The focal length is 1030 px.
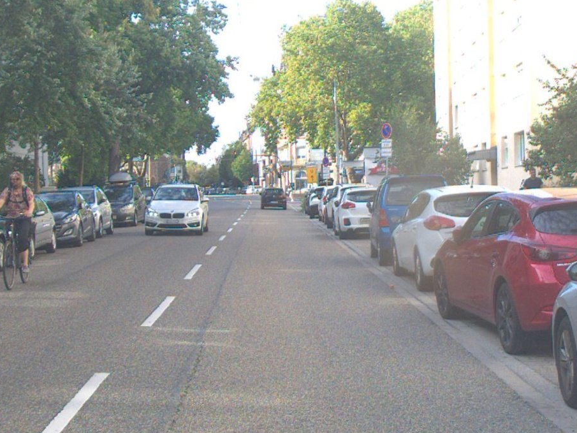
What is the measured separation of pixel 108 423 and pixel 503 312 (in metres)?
4.47

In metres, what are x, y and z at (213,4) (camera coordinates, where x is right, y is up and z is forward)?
(-5.01, 13.55, 69.04)

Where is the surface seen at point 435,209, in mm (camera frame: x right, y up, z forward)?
(2147, 98, 14983)

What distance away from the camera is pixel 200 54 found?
6764cm

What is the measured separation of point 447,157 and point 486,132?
246 cm

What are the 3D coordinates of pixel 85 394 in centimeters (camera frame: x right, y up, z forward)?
(-153, -127, 780)

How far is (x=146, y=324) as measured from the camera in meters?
11.6

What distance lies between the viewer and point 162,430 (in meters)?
6.72

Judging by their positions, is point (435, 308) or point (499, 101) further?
point (499, 101)

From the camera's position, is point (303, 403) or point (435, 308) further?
point (435, 308)

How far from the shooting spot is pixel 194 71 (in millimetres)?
65417

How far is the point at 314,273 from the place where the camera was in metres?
18.5

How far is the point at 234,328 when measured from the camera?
11.4 metres

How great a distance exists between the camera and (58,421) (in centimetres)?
685

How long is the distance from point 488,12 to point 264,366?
44672 millimetres

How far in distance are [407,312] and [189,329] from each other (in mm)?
2913

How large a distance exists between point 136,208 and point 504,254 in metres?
32.5

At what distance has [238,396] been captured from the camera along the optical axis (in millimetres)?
7703

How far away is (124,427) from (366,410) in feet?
5.58

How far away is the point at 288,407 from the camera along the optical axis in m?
7.34

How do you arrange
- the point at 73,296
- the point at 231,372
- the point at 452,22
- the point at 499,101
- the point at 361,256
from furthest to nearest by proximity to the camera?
the point at 452,22 → the point at 499,101 → the point at 361,256 → the point at 73,296 → the point at 231,372

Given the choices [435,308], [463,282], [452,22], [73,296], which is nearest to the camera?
[463,282]

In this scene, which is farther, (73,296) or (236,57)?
(236,57)
